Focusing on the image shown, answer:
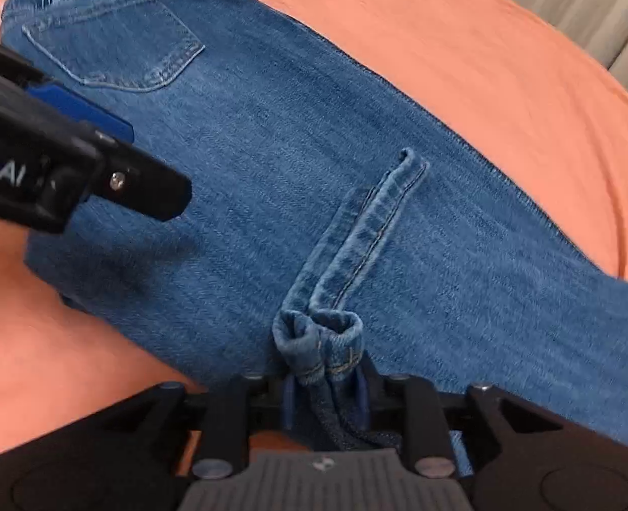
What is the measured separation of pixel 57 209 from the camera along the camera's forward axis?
0.081m

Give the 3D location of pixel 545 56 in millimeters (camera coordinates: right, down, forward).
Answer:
(360, -322, 451)

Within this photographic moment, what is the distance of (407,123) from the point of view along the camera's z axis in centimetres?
24.8

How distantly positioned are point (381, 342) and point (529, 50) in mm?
537

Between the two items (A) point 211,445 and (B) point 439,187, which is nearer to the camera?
(A) point 211,445

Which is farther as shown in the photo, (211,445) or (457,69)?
(457,69)

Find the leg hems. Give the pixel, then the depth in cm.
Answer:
[360, 242], 18.8 cm

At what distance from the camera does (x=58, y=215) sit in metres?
0.082

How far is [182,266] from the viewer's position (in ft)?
0.536

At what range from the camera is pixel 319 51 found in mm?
260

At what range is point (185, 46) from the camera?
0.246m

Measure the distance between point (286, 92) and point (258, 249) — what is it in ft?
0.415

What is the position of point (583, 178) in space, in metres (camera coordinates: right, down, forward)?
(0.256, -0.077, 0.286)

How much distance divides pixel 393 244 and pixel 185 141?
13.1 cm

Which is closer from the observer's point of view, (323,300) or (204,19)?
(323,300)

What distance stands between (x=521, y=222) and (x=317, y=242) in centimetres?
15.2

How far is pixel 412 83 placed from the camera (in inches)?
11.13

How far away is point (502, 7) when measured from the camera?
1.794ft
